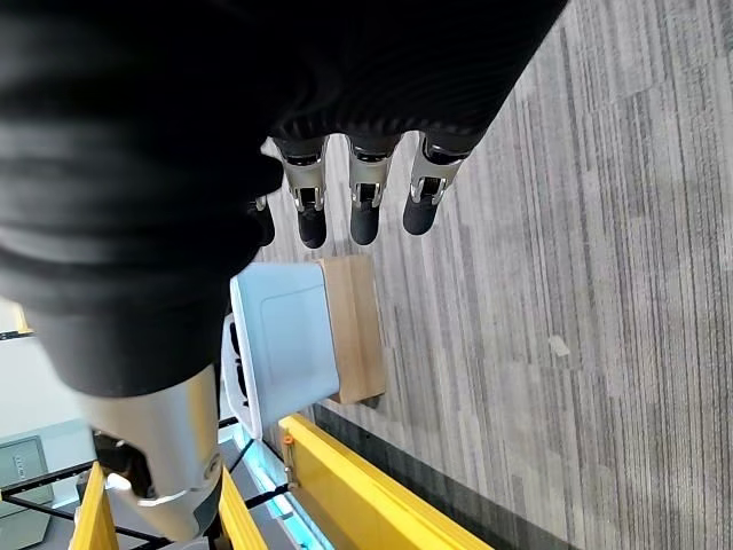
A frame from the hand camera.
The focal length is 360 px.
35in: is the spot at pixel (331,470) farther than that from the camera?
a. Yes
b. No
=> a
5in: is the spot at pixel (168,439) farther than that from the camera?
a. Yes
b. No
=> b
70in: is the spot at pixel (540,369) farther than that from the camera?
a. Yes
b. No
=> b
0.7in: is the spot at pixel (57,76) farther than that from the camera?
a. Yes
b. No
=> a
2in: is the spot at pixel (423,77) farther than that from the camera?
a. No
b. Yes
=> b
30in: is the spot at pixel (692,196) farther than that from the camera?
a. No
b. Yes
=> a
